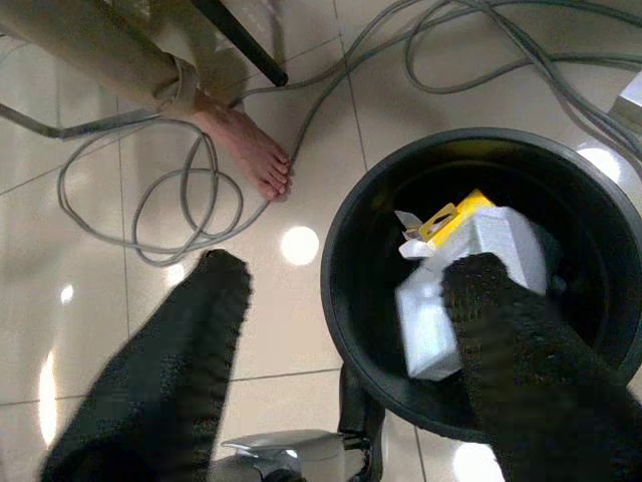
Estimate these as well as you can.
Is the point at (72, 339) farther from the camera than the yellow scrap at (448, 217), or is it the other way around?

the point at (72, 339)

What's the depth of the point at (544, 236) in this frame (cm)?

37.9 cm

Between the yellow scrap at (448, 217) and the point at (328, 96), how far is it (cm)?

37.1 cm

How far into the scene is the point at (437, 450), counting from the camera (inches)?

20.7 in

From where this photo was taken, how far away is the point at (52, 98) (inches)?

40.1 in

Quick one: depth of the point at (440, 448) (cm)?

52.5 cm

